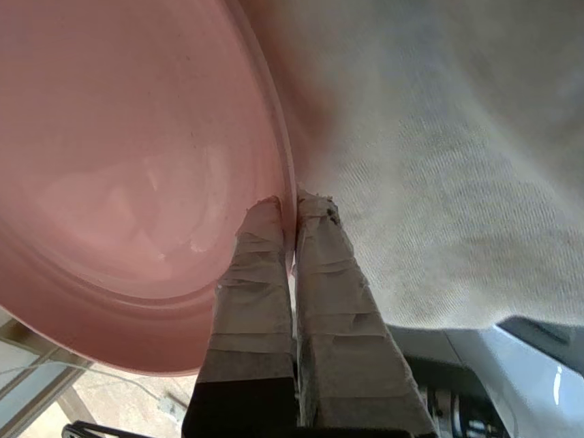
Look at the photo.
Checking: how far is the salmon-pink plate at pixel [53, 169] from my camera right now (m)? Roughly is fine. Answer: Around 0.19 m.
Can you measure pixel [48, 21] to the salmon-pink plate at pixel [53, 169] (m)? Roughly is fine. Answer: Around 0.07 m.
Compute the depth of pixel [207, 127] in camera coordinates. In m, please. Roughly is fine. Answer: Around 0.15 m.
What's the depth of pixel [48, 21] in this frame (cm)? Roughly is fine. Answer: Around 15 cm.
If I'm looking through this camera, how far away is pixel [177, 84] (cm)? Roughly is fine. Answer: Around 14 cm.
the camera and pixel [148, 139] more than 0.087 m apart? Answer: Yes.
